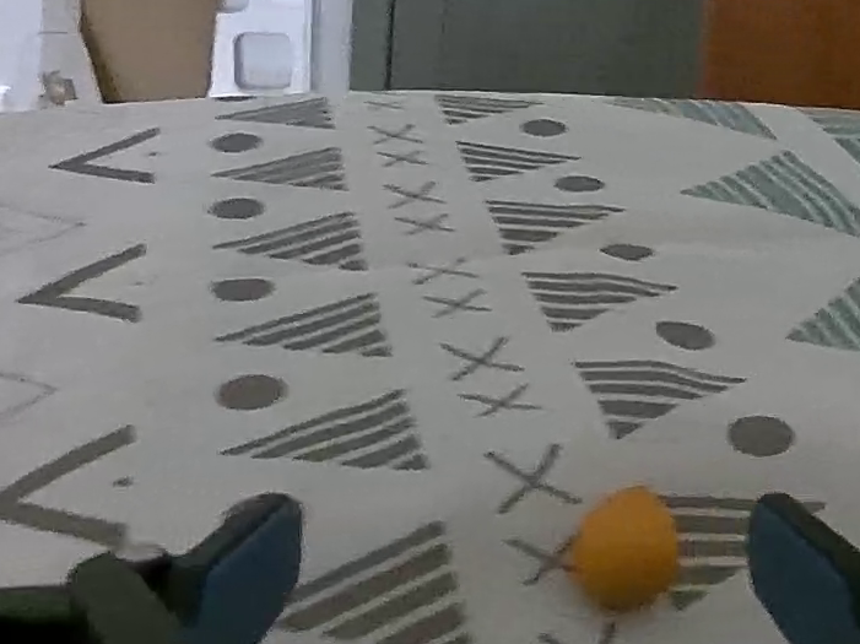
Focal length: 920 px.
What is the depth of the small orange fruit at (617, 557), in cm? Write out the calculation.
True size: about 2.5 cm
Opposite edges: (580, 584), (673, 518)
Size in pixels = sqrt((673 - 580)^2 + (584 - 518)^2) = 114 px
Distance = focal length * true size / size in pixels = 920 * 2.5 / 114 = 20.2 cm
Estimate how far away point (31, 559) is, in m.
0.176
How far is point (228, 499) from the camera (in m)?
0.199
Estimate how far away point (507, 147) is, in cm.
35.8
